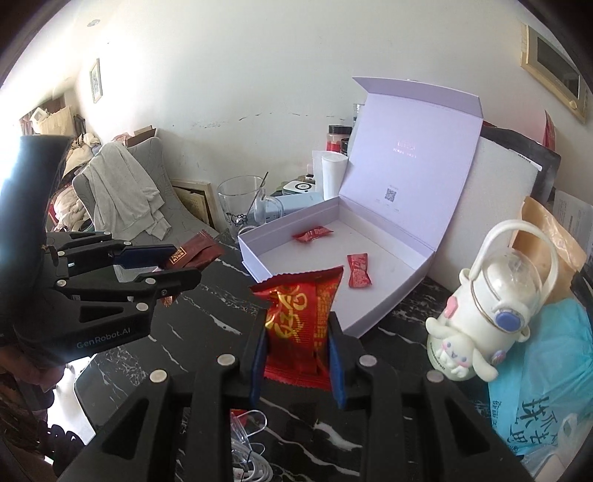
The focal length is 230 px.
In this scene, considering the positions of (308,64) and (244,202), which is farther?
(308,64)

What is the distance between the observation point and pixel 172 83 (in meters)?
0.653

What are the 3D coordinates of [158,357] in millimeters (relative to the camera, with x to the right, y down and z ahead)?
(-188, 140, 251)

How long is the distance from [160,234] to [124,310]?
887mm

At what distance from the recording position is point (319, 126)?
547mm

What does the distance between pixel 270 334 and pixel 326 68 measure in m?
0.617

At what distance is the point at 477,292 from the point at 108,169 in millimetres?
1077

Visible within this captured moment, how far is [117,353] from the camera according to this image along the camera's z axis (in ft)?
0.805

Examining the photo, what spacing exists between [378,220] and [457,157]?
0.178 meters

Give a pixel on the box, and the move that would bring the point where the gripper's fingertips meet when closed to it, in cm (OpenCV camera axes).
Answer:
[333, 259], offset (6.3, -3.1, 24.9)

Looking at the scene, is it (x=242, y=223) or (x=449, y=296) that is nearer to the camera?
(x=449, y=296)

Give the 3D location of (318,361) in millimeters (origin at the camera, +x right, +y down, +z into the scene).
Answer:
(11, 49, 99)

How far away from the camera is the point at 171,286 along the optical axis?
0.137 metres

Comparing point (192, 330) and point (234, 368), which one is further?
point (192, 330)

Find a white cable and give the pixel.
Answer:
(265,470)

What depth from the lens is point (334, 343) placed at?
0.299 ft

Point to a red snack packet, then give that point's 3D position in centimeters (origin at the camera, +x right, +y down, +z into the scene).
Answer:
[300,315], at (0.2, 2.8, 10.6)

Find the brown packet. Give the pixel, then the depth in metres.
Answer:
(195,254), 0.172 metres

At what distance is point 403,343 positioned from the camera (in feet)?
0.846

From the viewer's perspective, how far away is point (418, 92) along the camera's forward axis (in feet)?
0.785

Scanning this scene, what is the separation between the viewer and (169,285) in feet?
0.448
